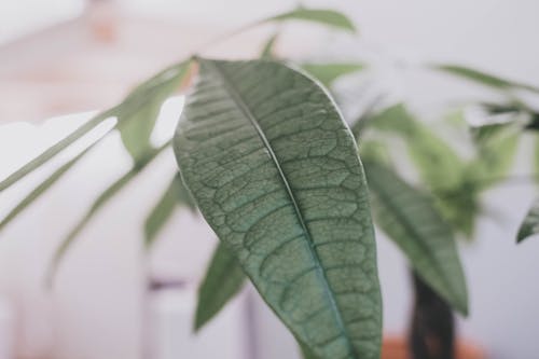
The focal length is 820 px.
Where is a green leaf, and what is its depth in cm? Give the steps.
Pixel: (418, 233)
Opposite edges: (369, 162), (467, 313)
Apparent span = sqrt((467 - 369)^2 + (313 - 162)^2) = 180 px
Real span: about 10.1 cm
Distance from the camera = focal length * real span / apparent span = 820 * 10.1 / 180 = 46.0 cm
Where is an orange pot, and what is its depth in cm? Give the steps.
Pixel: (402, 349)
Opposite edges: (382, 347), (484, 353)
Apparent span = sqrt((484 - 382)^2 + (353 - 347)^2) = 102 px
Real span: about 12.1 cm
Distance from the camera = focal length * real span / apparent span = 820 * 12.1 / 102 = 97.3 cm
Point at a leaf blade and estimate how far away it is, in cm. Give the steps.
Pixel: (285, 199)
Opposite edges: (218, 61), (360, 357)
Apparent span = sqrt((360 - 218)^2 + (357 - 61)^2) = 328 px
Real span: about 11.3 cm
Distance from the camera = focal length * real span / apparent span = 820 * 11.3 / 328 = 28.2 cm
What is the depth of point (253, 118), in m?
0.324
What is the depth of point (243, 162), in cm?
29.6
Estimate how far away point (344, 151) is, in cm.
28.8
